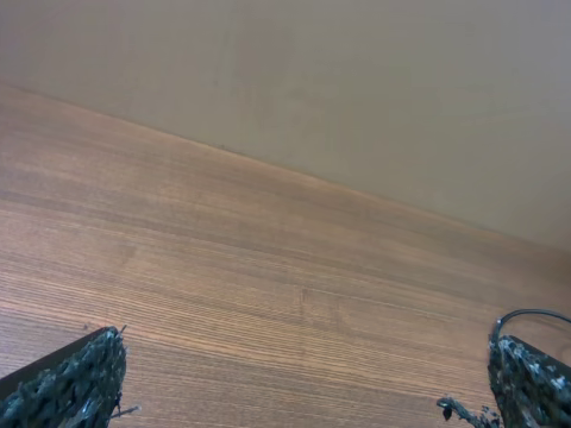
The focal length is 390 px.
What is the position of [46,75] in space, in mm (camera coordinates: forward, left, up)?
(567, 336, 196)

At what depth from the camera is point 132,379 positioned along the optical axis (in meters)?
0.26

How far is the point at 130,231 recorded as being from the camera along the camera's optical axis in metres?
0.38

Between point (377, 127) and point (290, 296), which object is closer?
point (290, 296)

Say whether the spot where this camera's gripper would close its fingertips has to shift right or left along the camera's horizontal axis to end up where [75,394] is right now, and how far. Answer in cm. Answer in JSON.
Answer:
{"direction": "left", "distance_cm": 4.8}

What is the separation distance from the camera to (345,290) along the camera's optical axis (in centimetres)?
40.6

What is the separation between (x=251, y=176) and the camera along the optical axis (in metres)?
0.56

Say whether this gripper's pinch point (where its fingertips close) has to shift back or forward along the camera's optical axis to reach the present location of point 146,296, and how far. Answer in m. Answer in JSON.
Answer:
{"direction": "forward", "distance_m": 0.226}

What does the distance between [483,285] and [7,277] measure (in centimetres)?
51.8

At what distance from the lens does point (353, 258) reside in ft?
1.52

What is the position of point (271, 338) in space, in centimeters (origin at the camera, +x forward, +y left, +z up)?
(32.2, 1.1, -10.3)

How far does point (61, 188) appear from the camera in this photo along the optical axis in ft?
1.33

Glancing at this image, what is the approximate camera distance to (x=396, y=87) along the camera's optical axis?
56.8 cm

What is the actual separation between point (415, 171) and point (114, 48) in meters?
0.49

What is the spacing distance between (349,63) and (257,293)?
0.37 metres

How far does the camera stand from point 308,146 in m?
0.62

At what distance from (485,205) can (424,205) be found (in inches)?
4.49

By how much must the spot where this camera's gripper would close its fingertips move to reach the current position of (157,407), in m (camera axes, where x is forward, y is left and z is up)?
(0.154, 0.087, -0.088)

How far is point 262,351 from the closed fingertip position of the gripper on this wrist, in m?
0.23

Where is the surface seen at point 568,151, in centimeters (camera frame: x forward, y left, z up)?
(61.2, -47.6, 10.5)

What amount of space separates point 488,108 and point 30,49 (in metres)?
0.67

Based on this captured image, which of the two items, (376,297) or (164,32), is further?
(164,32)

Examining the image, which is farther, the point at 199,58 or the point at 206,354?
the point at 199,58

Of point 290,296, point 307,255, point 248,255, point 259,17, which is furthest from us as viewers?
point 259,17

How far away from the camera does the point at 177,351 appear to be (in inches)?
11.27

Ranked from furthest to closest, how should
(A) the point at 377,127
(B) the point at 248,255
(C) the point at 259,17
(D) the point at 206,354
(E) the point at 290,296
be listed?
1. (A) the point at 377,127
2. (C) the point at 259,17
3. (B) the point at 248,255
4. (E) the point at 290,296
5. (D) the point at 206,354

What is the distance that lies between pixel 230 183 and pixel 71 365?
45.4cm
